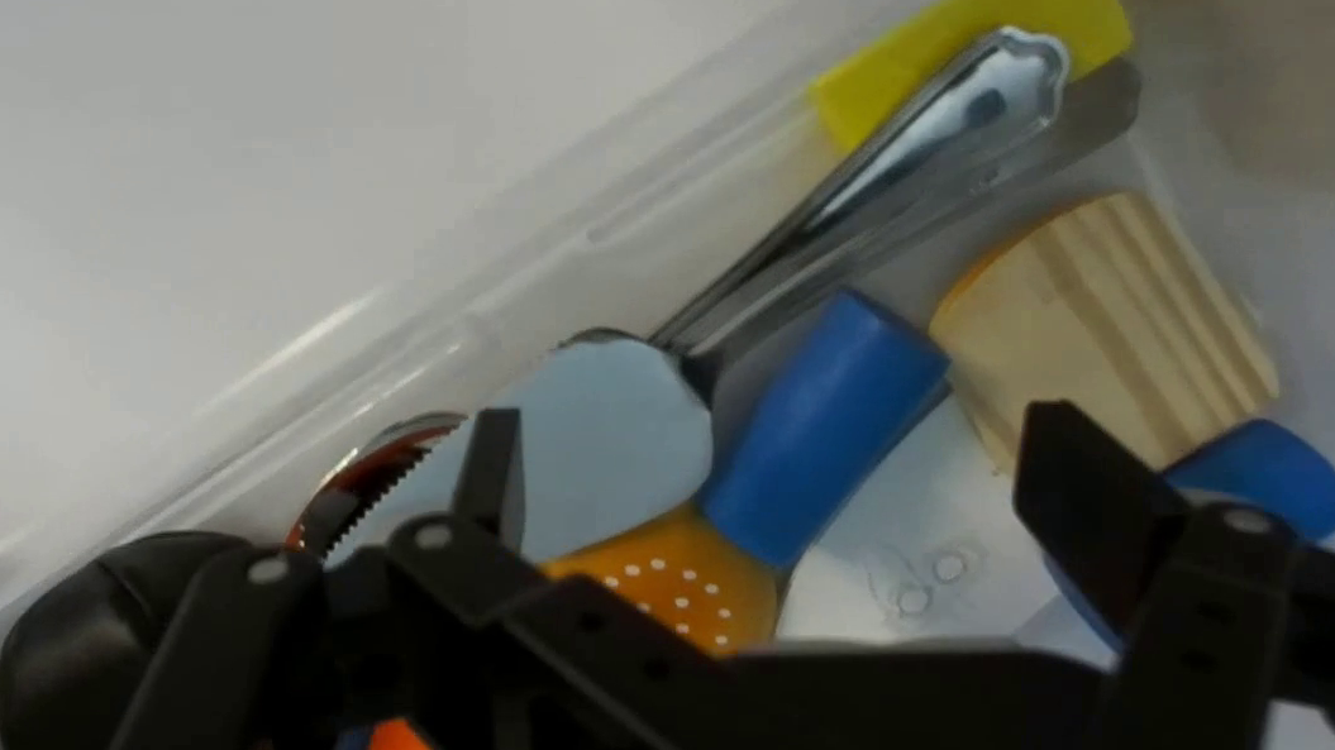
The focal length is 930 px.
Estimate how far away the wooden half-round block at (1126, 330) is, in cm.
21.8
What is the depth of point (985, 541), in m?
0.246
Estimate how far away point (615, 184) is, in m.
0.220
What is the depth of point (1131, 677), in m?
0.081
